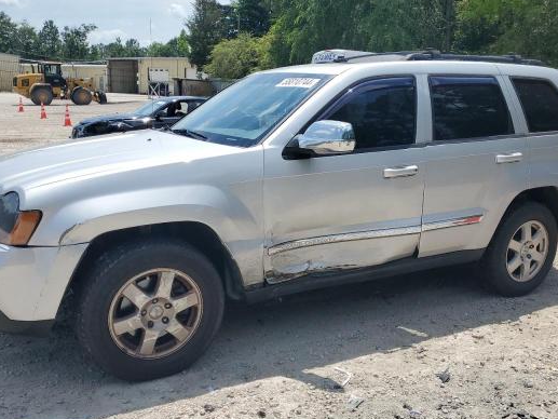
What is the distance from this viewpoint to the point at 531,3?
25.9 m

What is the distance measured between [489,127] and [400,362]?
78.9 inches

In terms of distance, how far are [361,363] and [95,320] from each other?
65.6 inches

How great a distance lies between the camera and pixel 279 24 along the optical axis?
36645mm

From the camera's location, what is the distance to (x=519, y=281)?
4.84 metres

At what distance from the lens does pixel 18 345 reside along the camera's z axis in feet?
12.6

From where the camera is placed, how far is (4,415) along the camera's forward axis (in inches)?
120

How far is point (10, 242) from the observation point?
3008 mm

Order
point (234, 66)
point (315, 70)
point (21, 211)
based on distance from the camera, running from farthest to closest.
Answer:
point (234, 66) → point (315, 70) → point (21, 211)

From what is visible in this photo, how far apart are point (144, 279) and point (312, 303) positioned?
5.82 feet

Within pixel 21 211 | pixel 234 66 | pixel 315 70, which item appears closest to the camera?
pixel 21 211

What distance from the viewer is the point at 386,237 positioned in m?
4.02

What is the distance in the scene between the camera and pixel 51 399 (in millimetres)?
3206

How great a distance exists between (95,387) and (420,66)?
312 cm

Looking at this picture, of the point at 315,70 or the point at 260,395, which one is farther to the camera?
the point at 315,70

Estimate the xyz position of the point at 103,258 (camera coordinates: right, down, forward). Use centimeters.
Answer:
(-97, 27, 317)

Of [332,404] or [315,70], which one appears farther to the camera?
[315,70]

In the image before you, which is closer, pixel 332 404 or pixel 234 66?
pixel 332 404

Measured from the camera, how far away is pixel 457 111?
173 inches

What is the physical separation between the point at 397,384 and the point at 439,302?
4.79ft

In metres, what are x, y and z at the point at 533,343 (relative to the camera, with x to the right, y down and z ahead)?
(1.77, 0.93, 4.01)

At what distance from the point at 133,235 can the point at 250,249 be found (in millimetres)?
709

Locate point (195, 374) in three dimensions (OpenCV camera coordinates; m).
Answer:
(-0.51, 1.00, 3.49)
